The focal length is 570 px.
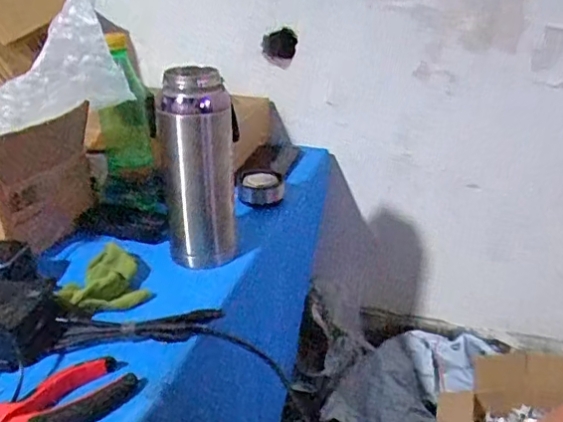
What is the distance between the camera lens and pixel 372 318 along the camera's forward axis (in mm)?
1084

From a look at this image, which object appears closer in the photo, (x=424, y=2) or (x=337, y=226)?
(x=424, y=2)

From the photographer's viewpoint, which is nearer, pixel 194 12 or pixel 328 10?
pixel 328 10

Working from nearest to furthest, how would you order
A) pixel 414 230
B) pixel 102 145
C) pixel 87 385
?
pixel 87 385, pixel 102 145, pixel 414 230

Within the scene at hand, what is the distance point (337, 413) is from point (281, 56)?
0.67 meters

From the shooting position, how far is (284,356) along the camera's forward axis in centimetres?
102.2

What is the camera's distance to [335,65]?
105.1 cm

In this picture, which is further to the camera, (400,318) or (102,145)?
(400,318)

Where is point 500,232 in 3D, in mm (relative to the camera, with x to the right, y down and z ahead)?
(427, 42, 1100)

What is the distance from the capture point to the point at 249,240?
1010mm

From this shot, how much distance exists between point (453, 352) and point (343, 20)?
0.64 metres

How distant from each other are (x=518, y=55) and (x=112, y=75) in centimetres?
54.5

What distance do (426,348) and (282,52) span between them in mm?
620

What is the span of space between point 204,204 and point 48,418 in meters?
0.28

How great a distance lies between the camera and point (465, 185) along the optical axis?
39.69 inches

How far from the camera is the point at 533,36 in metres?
0.77

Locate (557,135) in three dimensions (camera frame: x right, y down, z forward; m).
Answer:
(0.452, -0.123, 0.926)

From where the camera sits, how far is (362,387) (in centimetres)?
106.0

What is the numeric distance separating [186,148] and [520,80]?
0.53 meters

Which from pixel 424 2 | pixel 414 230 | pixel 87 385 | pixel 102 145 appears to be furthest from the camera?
pixel 414 230

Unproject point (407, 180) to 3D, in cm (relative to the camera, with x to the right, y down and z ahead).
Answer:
(23.2, -5.6, 104.0)

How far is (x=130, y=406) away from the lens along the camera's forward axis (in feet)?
1.55

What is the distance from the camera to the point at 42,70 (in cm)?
66.9
